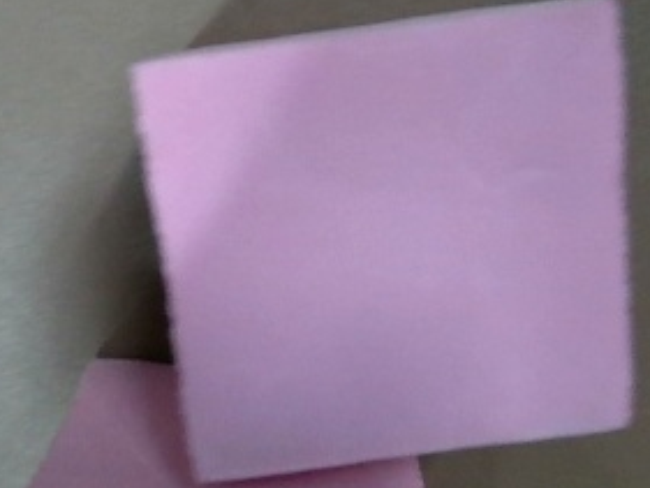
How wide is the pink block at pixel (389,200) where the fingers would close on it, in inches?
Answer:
2.4 in
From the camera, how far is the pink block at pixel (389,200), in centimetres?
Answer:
11.8 cm
